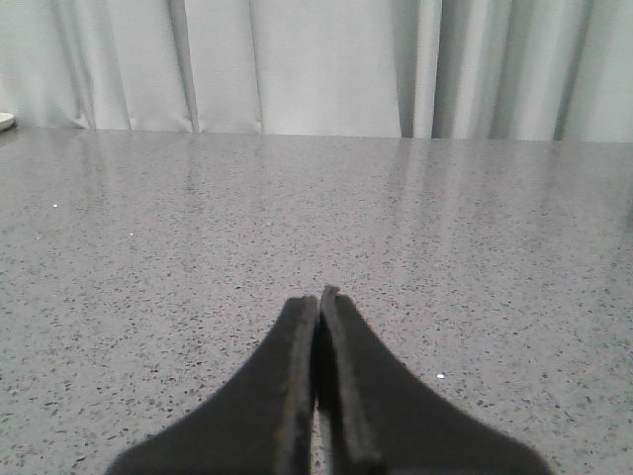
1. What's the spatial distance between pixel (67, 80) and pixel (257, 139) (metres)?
0.267 metres
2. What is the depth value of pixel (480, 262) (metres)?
0.341 metres
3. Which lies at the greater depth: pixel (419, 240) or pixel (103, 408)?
pixel (419, 240)
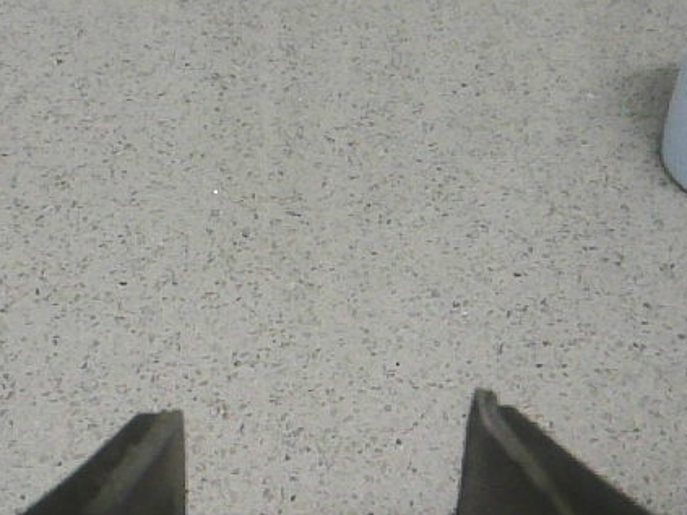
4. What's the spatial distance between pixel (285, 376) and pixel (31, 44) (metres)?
0.231 metres
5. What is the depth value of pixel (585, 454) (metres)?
0.292 metres
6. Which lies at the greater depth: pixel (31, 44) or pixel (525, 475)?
pixel (31, 44)
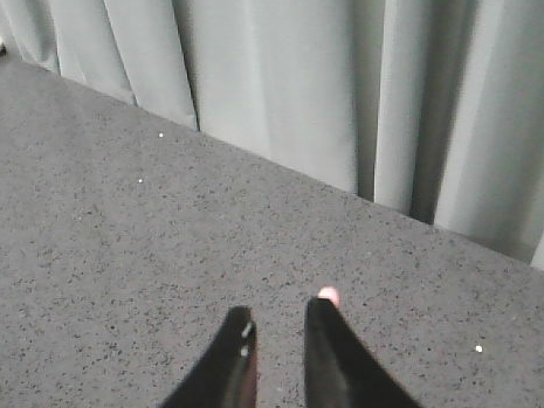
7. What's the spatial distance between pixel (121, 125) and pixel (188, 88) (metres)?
0.092 metres
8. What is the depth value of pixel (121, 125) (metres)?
0.635 metres
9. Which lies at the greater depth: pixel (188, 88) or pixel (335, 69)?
pixel (188, 88)
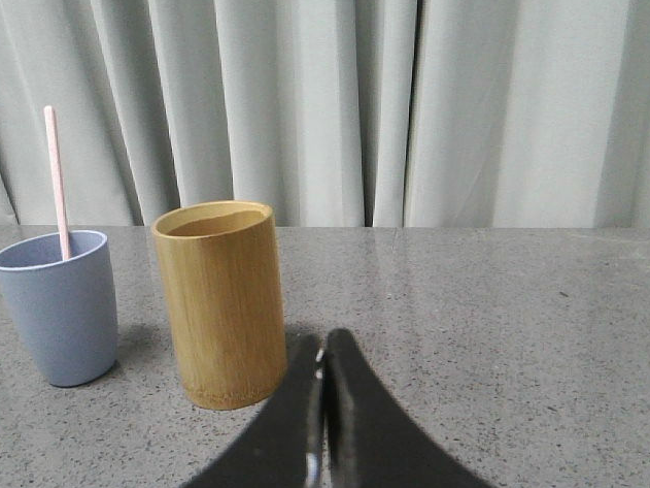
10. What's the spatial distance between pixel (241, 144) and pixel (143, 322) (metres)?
0.305 metres
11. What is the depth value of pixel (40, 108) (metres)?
0.719 metres
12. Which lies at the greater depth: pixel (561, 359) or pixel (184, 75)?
pixel (184, 75)
